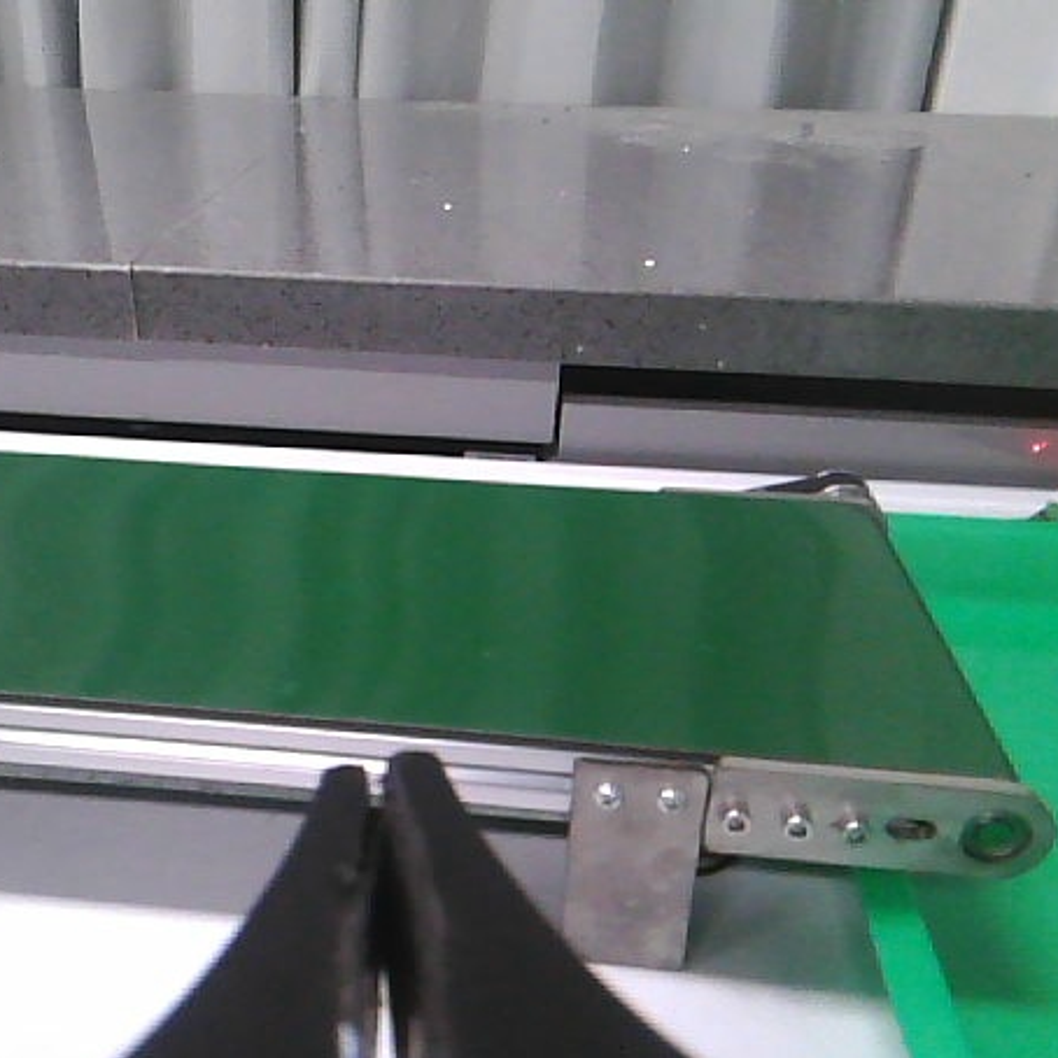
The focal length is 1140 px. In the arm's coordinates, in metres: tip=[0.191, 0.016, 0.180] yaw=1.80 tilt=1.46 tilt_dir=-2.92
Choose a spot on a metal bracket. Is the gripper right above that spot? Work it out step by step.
Metal bracket: pixel (798, 826)
Where the gripper would land: below the image
Offset right in the image ≈ 0.107 m
Offset up in the image ≈ 0.137 m
Image right, in the arm's axes = (cos(yaw), sin(yaw)) = (cos(1.80), sin(1.80)) = (-0.227, 0.974)
Image up, in the arm's axes = (-sin(yaw), cos(yaw)) = (-0.974, -0.227)
Move = offset right · image right + offset up · image up = 0.107 · (-0.227, 0.974) + 0.137 · (-0.974, -0.227) = (-0.158, 0.073) m
Goal = tip + move = (0.191, 0.016) + (-0.158, 0.073) = (0.033, 0.089) m
Length of the move = √((-0.158)² + 0.073²) = 0.174 m
Lined up (within 0.02 m)? 0.174 ≥ 0.02, so no
